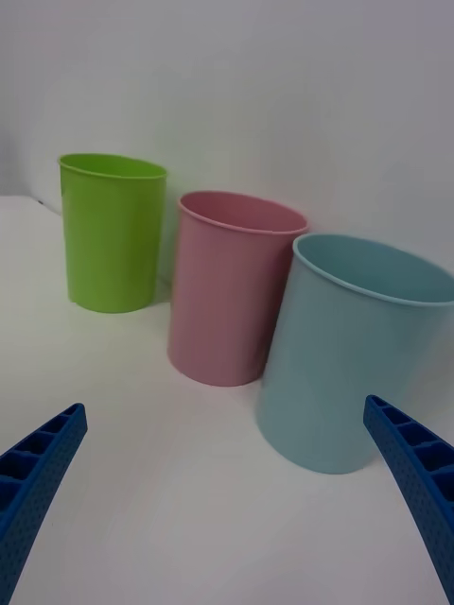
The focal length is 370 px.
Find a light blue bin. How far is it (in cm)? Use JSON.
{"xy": [349, 359], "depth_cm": 32.9}
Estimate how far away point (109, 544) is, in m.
0.303
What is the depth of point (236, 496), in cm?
35.9
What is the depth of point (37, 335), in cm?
52.0
